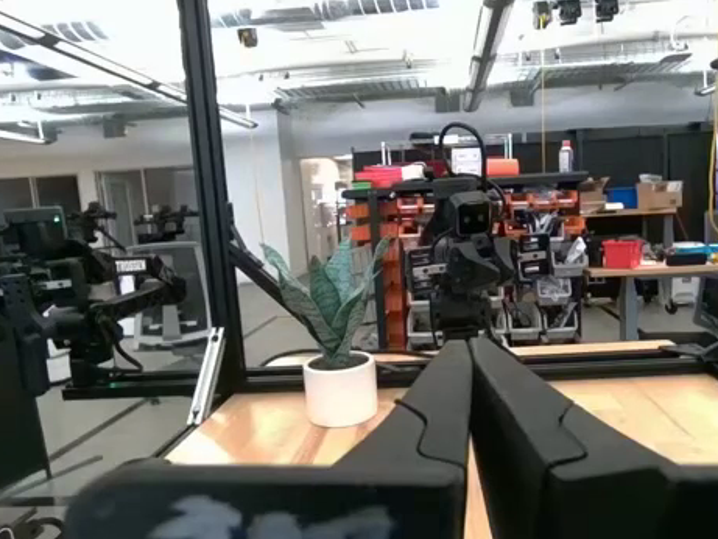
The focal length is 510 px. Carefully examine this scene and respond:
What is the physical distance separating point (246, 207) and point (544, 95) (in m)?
2.978

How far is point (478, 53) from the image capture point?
4.248m

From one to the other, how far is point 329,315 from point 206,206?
0.280m

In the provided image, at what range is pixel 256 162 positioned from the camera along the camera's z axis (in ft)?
16.428

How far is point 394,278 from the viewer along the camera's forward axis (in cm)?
274.3

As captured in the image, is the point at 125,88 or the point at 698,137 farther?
the point at 125,88

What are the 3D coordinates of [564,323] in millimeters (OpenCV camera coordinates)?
(979, 256, 2303)

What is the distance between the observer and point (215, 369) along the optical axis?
0.771 m

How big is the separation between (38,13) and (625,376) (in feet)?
15.072

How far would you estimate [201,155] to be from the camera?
0.783m

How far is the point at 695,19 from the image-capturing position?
12.682 ft

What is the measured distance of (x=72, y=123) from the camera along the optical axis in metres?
5.146

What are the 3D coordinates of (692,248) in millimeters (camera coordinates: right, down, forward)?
(1600, -102, 2247)

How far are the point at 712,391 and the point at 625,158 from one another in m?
3.746

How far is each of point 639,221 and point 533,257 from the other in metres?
3.299

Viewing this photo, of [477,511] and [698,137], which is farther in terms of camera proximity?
[698,137]

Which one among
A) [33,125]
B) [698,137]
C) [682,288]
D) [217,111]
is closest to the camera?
[217,111]

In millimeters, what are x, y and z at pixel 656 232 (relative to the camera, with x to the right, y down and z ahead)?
(2113, -262, 3359)

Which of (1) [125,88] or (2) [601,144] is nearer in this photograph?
(2) [601,144]

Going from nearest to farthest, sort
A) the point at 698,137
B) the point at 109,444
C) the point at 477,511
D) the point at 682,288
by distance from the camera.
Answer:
the point at 477,511 → the point at 109,444 → the point at 682,288 → the point at 698,137

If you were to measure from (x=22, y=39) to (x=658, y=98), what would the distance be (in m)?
5.249

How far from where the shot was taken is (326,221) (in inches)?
194.48

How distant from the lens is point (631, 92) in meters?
4.316
